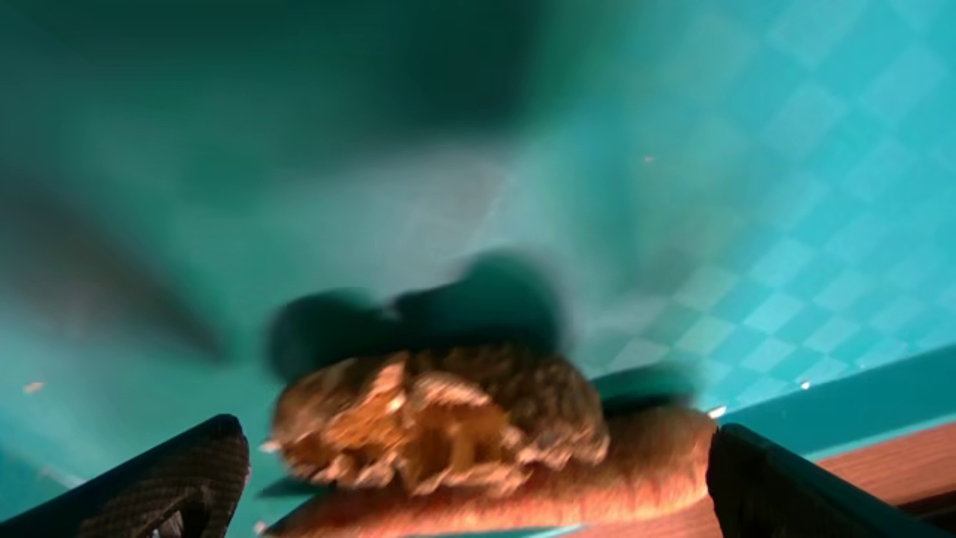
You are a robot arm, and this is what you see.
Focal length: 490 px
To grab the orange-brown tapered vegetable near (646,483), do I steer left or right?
right

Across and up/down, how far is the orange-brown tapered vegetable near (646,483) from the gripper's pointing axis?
4.1 centimeters right / 2.5 centimeters down

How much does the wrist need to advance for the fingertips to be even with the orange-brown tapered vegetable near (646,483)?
around 1.2 centimeters

